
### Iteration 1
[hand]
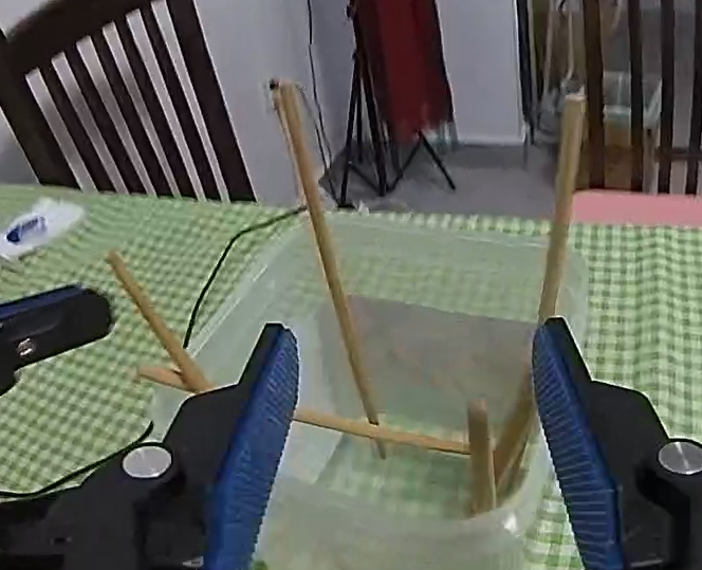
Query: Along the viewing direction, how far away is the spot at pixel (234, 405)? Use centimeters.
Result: 10.6 cm.
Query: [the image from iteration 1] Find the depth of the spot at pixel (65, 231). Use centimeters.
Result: 69.3 cm.

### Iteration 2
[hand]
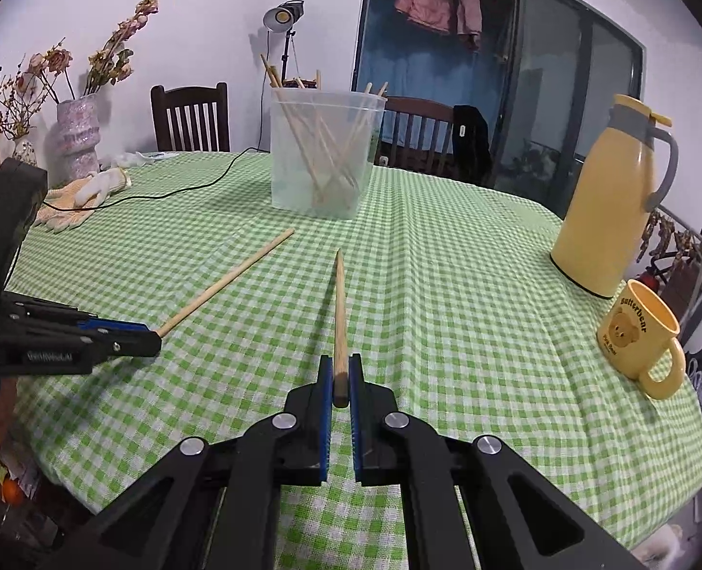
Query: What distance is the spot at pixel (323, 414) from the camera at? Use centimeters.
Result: 8.1 cm.
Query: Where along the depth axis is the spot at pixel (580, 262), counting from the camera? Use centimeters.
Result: 35.1 cm.
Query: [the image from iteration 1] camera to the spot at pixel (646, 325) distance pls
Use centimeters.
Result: 44.1 cm.
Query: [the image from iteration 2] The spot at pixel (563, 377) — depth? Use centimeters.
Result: 21.2 cm.
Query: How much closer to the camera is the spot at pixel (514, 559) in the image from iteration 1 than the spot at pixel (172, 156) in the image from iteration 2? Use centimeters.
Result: 44.4 cm.
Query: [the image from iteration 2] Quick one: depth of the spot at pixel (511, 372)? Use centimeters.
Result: 21.4 cm.
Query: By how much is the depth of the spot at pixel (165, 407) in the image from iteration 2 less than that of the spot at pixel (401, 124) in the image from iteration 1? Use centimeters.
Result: 157.4 cm.
